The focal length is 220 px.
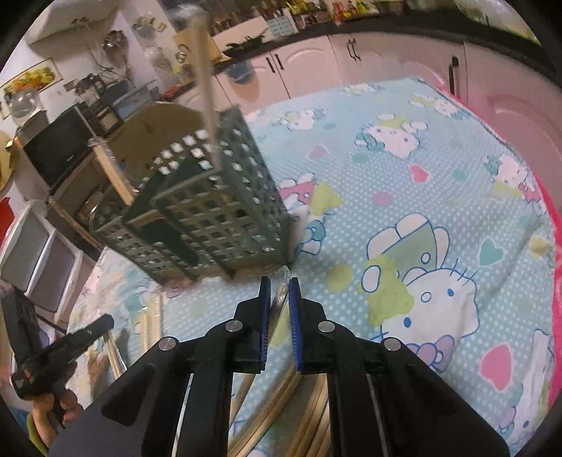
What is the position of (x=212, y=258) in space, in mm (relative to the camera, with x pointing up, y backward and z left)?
(-23, -182, 58)

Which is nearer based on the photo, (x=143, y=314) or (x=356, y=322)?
(x=356, y=322)

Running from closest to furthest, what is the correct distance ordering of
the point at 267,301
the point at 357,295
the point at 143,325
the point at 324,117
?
the point at 267,301 < the point at 357,295 < the point at 143,325 < the point at 324,117

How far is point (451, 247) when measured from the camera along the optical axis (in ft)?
0.423

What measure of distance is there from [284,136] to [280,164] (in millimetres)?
86

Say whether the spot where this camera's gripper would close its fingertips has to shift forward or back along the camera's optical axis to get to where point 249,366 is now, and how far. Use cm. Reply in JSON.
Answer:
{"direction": "back", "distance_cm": 6.4}

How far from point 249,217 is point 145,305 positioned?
0.639 feet

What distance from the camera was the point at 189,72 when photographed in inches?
55.14

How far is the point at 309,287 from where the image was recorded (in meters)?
0.162

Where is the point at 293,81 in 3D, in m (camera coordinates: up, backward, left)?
(1.035, -1.228, -0.095)

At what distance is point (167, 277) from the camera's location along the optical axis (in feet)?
0.745

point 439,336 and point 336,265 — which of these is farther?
point 336,265

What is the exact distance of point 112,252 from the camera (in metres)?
0.351

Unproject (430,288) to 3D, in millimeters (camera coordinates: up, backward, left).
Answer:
(-41, -123, -108)

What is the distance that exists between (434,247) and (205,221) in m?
0.173

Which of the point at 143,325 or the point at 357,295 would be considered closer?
the point at 357,295

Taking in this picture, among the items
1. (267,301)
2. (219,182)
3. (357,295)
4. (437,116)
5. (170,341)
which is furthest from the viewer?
(437,116)

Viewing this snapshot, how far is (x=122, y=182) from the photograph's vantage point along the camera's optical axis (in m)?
0.192

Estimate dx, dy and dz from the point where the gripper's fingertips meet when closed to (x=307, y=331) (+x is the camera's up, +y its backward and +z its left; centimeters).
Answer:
(-0.4, 4.9, -1.0)

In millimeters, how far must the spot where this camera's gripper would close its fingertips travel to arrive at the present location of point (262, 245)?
49

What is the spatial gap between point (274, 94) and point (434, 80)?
1215mm

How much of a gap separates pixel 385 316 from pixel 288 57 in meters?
1.546

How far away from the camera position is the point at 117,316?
0.745 feet

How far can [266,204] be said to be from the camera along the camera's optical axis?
165mm

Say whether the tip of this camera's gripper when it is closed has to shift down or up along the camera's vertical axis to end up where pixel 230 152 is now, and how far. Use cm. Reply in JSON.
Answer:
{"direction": "up", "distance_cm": 8.4}

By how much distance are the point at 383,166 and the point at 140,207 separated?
0.820 feet

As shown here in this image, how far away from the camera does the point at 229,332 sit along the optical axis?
7.4 centimetres
